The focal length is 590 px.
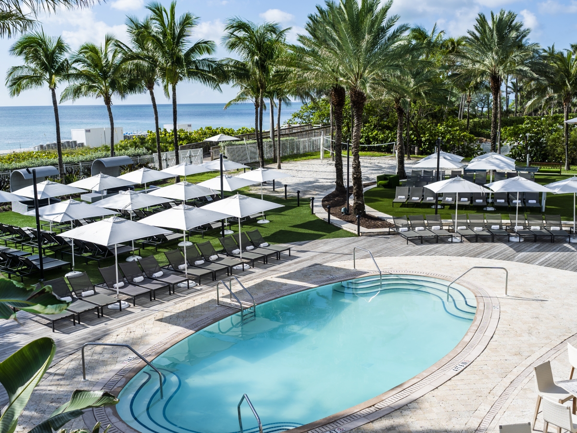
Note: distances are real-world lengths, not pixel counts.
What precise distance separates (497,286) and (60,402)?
10.8 m

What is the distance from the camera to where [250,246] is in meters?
19.0

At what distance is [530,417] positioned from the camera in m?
8.87

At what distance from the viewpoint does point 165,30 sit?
28.6 m

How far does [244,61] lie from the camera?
32.9 m

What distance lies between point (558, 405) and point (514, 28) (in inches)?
1127

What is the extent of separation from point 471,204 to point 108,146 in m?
26.1

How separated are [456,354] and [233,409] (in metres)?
4.35

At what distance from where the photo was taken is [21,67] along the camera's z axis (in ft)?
95.2

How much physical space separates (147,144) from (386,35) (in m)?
23.5

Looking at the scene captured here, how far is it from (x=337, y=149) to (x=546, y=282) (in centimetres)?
1229

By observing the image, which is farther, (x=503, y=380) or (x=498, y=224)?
(x=498, y=224)

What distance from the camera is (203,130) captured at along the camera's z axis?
4885 cm

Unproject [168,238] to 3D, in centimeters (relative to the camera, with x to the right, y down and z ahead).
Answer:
(-415, 77, 2028)

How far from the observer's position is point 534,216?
20.5 meters

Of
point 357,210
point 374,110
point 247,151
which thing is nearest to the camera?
point 357,210

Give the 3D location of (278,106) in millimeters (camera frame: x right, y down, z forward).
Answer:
(-639, -7076, 37935)

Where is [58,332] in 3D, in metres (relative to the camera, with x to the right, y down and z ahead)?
(-4.92, 2.47, 12.59)

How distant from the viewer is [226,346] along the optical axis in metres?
12.7

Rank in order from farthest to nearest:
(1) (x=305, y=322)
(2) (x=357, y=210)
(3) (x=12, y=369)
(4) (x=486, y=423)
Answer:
(2) (x=357, y=210) → (1) (x=305, y=322) → (4) (x=486, y=423) → (3) (x=12, y=369)

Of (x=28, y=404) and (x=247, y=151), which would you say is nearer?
(x=28, y=404)

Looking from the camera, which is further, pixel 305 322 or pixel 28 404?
pixel 305 322

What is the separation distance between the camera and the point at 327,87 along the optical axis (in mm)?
26835
